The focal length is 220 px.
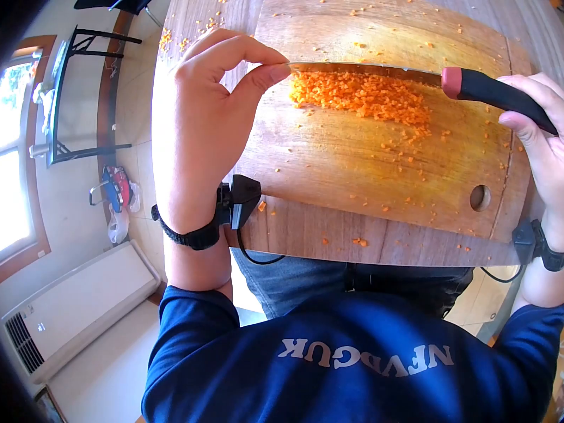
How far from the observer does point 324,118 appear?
0.194 m

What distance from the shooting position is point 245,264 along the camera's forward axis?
46.9 cm

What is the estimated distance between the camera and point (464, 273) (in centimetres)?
28.6

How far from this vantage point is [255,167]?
23.3 centimetres

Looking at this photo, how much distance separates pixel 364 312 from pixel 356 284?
0.279 feet

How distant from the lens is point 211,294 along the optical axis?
29.3 centimetres

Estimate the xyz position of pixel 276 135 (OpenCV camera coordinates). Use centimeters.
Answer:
(-0.6, -7.8, 21.5)

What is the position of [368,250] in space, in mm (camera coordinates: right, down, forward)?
(99, 46, 235)

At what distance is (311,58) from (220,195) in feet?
0.554

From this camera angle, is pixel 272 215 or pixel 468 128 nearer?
pixel 468 128

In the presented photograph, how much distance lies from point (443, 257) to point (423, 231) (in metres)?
0.049

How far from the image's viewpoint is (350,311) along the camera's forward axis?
301 millimetres

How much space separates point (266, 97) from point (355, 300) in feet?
1.085

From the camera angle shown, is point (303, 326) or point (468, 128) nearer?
point (468, 128)

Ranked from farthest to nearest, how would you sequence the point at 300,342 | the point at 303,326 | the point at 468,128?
1. the point at 303,326
2. the point at 300,342
3. the point at 468,128

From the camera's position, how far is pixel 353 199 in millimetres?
206

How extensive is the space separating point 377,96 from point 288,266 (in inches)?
14.08

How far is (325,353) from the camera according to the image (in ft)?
0.718

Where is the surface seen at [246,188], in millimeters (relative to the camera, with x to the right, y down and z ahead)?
(-35, -23, 215)

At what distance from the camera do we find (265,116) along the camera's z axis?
0.213 metres

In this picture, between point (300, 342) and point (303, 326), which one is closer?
point (300, 342)

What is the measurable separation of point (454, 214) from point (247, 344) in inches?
10.92

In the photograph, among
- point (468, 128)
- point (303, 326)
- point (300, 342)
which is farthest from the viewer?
point (303, 326)
